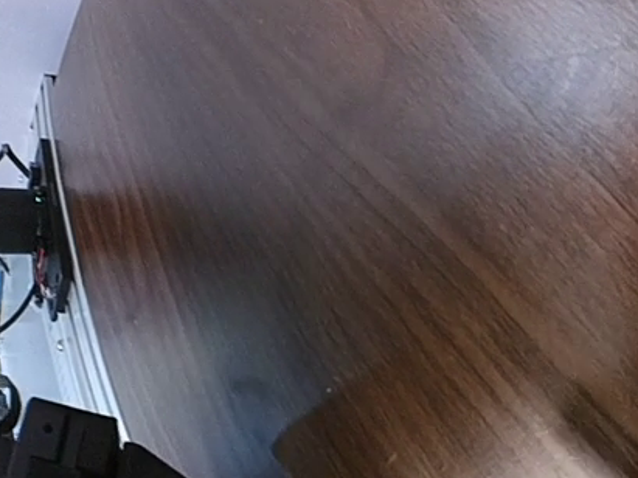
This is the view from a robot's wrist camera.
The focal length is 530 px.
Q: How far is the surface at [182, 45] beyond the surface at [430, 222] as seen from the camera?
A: 12.7 centimetres
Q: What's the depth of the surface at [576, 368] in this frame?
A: 10.5 centimetres
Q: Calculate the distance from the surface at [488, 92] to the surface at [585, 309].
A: 5.9 centimetres
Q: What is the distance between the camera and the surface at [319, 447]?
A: 17.0 centimetres
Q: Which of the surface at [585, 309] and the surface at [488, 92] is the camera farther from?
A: The surface at [488, 92]
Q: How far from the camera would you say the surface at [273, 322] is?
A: 19.0 centimetres
